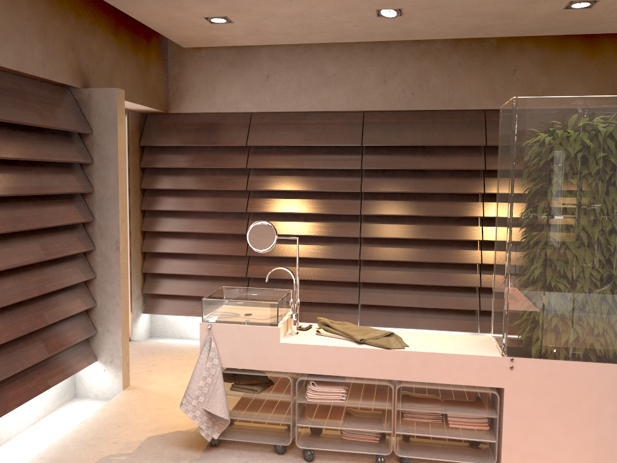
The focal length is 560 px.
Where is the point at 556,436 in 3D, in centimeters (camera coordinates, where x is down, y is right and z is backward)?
(96, 116, -264)

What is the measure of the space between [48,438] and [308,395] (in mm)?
1586

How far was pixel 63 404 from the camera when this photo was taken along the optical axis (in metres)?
3.69

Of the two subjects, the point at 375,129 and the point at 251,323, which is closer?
the point at 251,323

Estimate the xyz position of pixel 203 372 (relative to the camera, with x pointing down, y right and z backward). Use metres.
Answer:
(0.71, -0.54, -2.84)

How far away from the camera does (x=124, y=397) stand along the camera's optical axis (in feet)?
12.0

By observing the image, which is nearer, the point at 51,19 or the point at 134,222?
the point at 51,19

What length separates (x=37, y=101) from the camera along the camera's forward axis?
3194mm

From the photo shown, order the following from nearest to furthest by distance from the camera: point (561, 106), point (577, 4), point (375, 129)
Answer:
point (561, 106) < point (577, 4) < point (375, 129)

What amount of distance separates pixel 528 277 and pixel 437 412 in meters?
0.78

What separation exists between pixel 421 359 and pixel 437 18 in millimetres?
2281

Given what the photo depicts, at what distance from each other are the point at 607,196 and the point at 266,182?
9.40 ft

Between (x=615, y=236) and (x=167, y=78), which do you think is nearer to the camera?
(x=615, y=236)

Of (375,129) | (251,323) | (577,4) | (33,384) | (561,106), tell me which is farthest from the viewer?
(375,129)

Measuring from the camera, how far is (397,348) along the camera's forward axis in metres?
2.74

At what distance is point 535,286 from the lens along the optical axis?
259 cm

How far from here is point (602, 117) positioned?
2.47 m

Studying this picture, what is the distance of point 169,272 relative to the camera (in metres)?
5.00

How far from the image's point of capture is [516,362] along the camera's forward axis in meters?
2.64

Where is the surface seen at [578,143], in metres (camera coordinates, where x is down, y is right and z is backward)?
(-0.39, 1.20, -2.50)

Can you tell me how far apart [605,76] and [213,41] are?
3038mm

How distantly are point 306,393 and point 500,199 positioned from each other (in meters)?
1.37

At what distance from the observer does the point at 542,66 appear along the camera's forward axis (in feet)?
14.4
